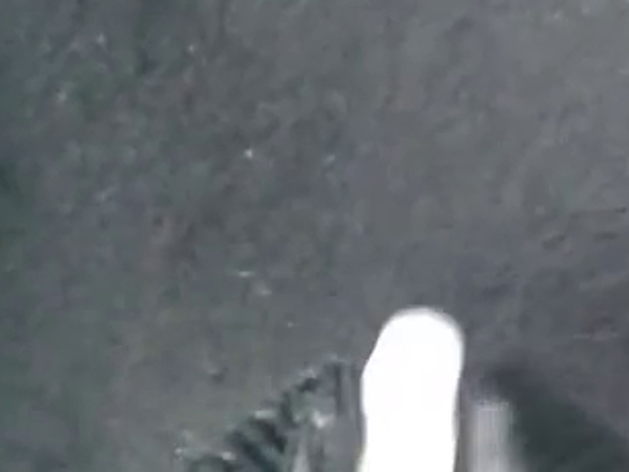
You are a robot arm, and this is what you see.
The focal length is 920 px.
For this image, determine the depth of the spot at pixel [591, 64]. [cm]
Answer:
around 12cm
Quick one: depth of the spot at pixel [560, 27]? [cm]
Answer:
around 11cm
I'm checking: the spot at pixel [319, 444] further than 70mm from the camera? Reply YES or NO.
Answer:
YES
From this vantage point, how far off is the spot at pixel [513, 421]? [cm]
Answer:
around 11cm
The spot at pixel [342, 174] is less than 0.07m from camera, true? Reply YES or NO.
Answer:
NO
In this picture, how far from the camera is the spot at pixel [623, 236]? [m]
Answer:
around 0.12m
